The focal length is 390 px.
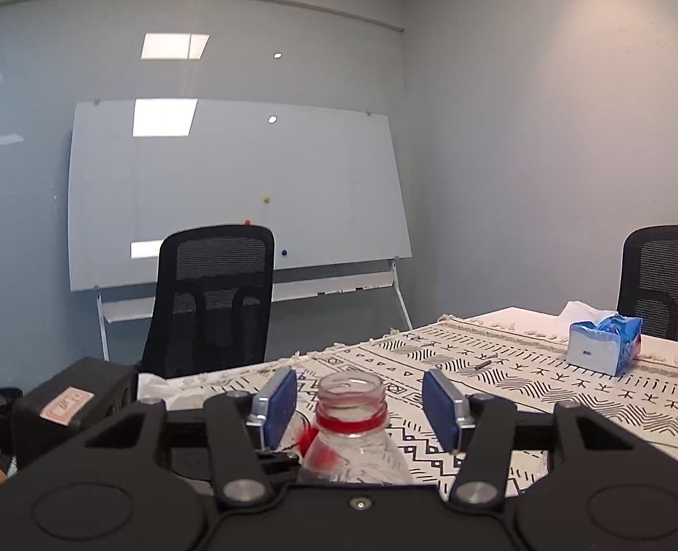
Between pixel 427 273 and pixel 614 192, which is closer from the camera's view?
pixel 614 192

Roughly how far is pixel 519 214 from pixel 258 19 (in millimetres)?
1818

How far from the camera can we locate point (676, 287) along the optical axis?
66.3 centimetres

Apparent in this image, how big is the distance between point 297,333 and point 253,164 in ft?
2.903

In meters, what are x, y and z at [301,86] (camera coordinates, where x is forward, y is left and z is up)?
(2.066, 0.222, 1.072)

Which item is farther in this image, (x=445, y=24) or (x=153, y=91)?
(x=445, y=24)

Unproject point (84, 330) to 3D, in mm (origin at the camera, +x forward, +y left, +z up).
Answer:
(1553, 1184, -245)

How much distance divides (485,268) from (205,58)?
1.875 m

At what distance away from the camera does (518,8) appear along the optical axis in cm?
157.8

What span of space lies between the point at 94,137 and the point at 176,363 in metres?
1.204

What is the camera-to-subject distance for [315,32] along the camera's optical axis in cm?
210.2

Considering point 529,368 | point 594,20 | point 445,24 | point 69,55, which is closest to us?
point 529,368

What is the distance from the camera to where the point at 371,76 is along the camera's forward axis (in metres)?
2.278

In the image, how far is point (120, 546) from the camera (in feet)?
0.127

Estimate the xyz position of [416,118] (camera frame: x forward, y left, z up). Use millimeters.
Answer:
(2346, -483, 997)

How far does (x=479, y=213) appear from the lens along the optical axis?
1.991 meters

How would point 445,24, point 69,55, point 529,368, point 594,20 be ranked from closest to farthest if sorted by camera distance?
point 529,368, point 594,20, point 69,55, point 445,24

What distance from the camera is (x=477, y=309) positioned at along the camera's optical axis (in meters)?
2.039

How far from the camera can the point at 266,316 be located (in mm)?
919

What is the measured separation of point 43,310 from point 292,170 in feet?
4.657

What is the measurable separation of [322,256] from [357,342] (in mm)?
540

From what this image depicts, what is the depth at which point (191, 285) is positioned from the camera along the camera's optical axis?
1070 millimetres

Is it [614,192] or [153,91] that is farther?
[153,91]
